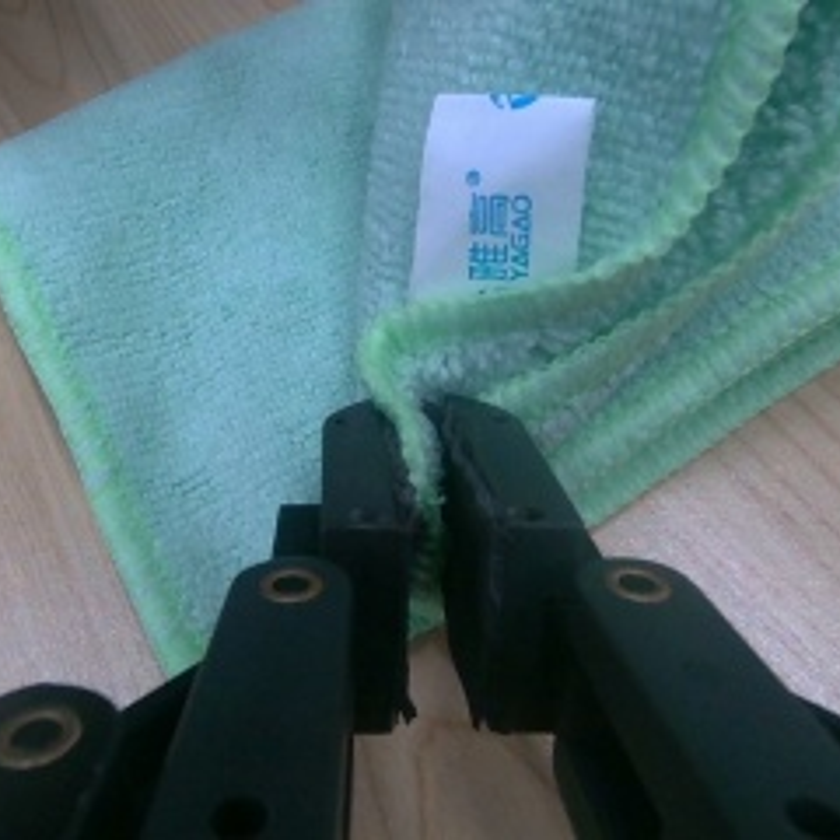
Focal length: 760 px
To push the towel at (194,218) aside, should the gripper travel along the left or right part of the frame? Left
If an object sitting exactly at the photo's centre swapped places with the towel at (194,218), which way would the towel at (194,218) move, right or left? Right
